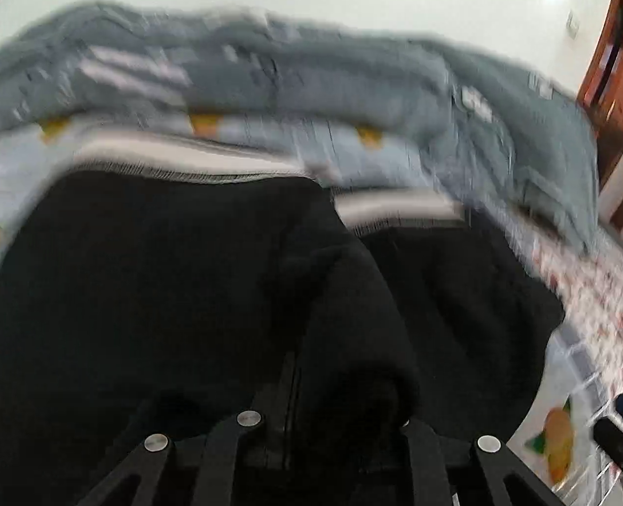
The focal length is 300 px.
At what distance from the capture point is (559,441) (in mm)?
131

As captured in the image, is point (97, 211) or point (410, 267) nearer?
point (97, 211)

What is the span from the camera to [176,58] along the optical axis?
0.315 metres

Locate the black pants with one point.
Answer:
(138, 317)

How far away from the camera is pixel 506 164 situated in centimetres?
44.5

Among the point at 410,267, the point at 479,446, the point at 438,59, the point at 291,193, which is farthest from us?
the point at 438,59

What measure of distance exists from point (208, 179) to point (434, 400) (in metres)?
0.186

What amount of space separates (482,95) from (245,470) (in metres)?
0.659

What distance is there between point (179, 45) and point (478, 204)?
1.574ft

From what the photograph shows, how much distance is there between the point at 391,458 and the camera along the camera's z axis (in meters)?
0.064

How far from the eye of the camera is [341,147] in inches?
16.46

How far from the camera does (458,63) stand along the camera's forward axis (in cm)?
49.4

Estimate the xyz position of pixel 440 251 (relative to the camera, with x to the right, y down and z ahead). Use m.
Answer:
(0.094, -0.003, 0.209)

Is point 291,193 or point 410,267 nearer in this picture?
point 291,193

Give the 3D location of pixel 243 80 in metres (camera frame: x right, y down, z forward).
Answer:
(-0.091, -0.230, 0.349)

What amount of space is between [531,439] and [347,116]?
0.450 m

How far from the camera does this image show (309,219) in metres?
0.163

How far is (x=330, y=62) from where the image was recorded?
365 mm
